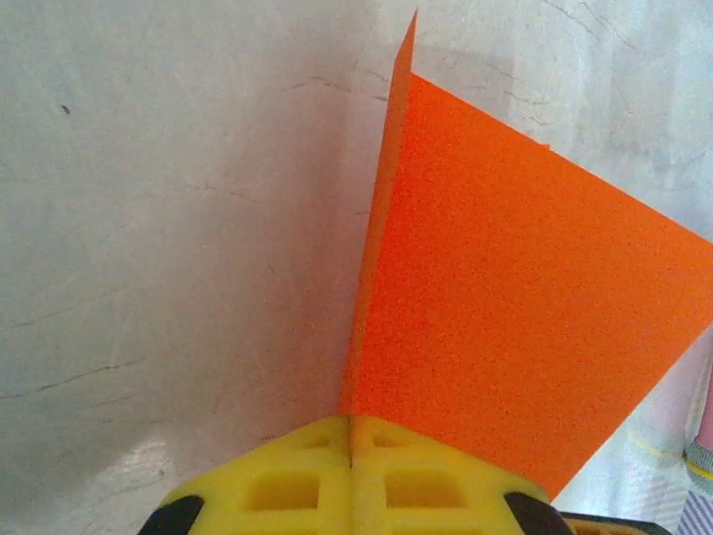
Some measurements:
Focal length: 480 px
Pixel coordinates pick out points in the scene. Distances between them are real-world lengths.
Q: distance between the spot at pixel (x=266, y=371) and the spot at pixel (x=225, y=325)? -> 16 mm
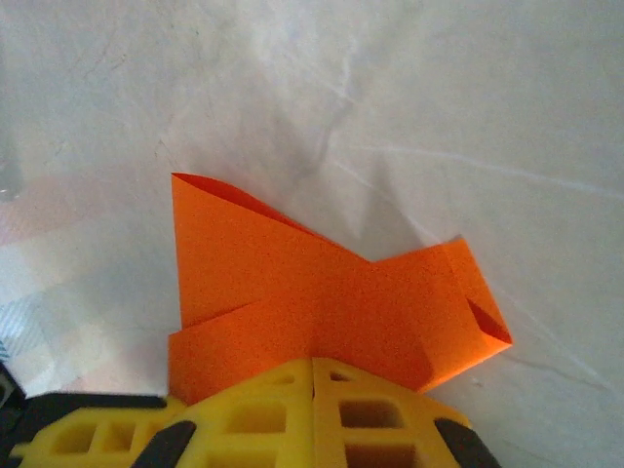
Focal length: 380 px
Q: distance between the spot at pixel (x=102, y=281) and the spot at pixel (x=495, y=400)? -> 166 mm
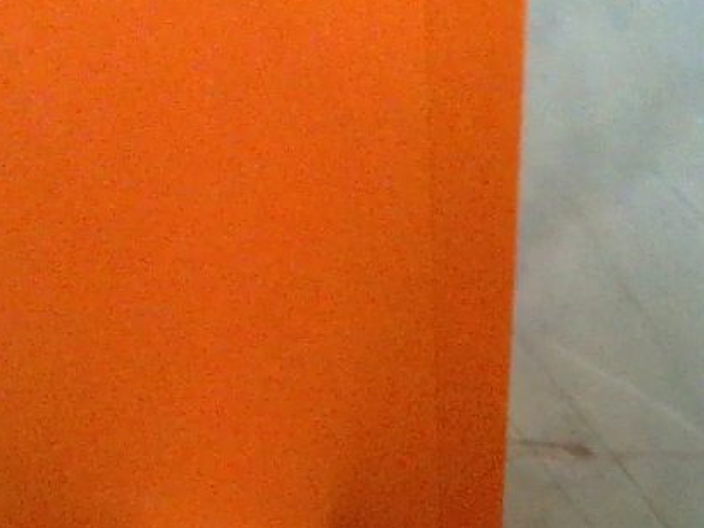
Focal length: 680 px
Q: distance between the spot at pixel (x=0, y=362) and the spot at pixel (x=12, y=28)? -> 41 mm
